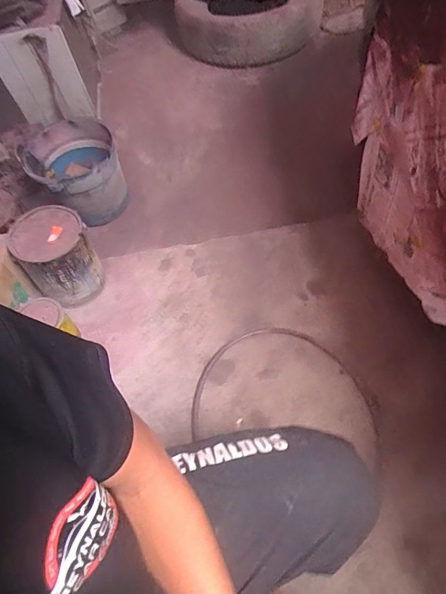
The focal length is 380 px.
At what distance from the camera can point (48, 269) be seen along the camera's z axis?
79.4cm

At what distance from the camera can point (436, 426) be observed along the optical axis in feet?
2.748

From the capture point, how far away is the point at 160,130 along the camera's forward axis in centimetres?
137.7

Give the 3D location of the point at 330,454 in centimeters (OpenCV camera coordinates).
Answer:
(14.4, 21.2, 51.3)

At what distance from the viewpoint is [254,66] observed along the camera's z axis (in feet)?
4.707

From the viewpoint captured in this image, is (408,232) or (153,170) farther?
(153,170)

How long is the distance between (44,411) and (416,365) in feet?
2.882

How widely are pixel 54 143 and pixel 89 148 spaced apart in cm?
9.7

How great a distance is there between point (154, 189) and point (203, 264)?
1.392 ft

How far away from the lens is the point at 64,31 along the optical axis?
1.124 meters

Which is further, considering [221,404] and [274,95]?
[274,95]

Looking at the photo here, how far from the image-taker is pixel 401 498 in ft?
2.573

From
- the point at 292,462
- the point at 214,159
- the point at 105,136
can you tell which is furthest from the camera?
the point at 214,159

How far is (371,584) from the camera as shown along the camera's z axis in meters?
0.706

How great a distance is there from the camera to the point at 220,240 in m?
1.074

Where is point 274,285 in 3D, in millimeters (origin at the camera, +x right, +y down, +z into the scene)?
(139, -32, 1023)

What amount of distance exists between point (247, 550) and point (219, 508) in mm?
55

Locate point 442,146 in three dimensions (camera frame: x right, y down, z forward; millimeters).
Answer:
(393, -269, 682)

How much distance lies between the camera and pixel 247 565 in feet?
1.441

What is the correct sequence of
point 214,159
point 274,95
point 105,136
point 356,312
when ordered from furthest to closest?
point 274,95, point 214,159, point 105,136, point 356,312

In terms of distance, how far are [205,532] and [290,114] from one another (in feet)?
4.775

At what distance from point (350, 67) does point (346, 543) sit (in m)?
1.478

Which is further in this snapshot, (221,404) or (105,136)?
(105,136)
